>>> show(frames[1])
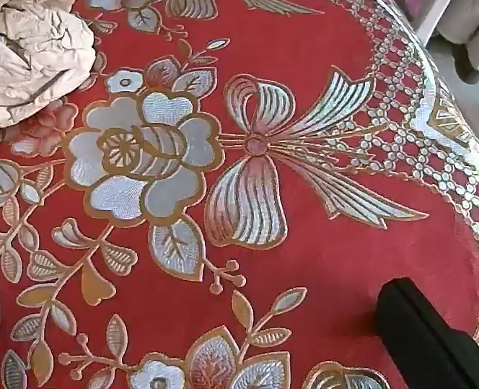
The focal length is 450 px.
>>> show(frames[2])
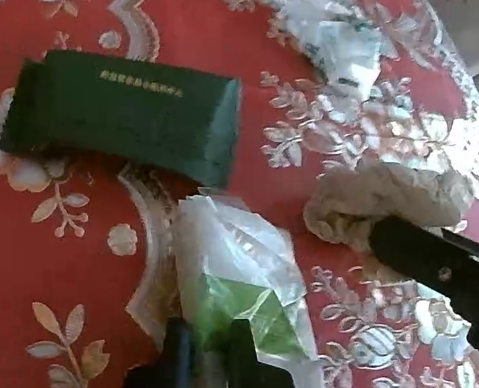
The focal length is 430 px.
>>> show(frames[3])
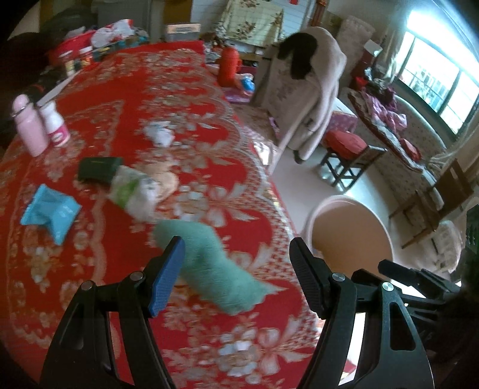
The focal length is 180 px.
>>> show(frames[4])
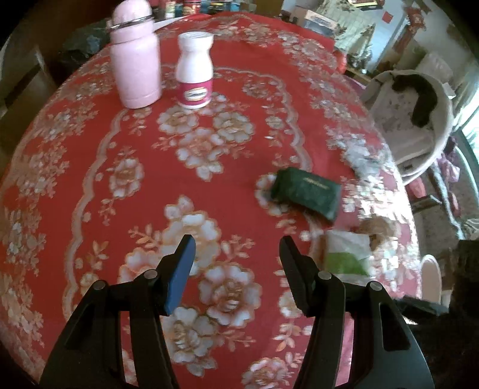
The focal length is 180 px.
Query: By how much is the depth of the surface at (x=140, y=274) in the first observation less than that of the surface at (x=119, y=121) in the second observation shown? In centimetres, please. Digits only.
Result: 2.9
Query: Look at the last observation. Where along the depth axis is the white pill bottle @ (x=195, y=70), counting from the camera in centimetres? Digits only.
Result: 18.3
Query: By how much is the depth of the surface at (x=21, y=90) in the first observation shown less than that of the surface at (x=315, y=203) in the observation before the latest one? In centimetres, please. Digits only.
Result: 112.9
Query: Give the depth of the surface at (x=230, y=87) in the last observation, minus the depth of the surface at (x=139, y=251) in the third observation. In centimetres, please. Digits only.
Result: 7.9
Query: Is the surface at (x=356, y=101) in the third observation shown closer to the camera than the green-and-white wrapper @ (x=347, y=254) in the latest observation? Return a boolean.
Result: false
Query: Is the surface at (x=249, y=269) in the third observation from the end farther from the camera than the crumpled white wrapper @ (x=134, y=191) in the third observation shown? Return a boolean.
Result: false
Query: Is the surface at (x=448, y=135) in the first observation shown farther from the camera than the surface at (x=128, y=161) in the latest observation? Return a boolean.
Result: false
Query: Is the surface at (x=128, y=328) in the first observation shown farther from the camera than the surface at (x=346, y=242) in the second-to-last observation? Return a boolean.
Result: false
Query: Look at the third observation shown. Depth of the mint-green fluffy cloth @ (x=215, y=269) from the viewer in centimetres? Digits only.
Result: 16.3
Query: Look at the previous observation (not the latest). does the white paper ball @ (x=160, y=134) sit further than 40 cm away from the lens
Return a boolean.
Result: false
